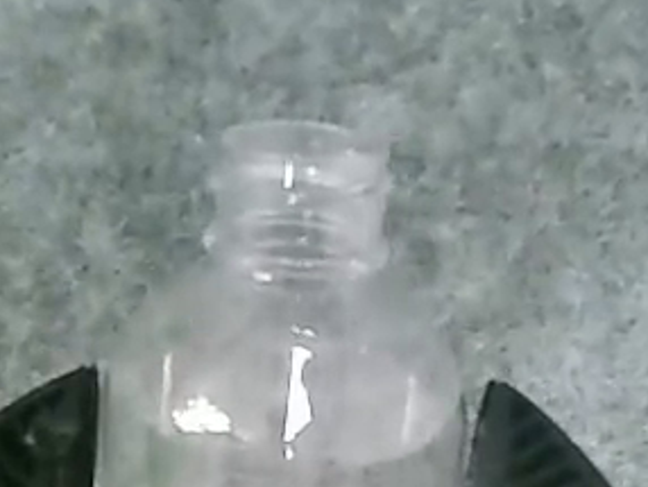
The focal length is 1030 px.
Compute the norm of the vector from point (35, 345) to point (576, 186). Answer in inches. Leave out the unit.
3.0
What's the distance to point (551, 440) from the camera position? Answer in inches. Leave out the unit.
4.8
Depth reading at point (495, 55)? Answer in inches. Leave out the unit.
5.3
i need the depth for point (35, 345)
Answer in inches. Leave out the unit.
5.2
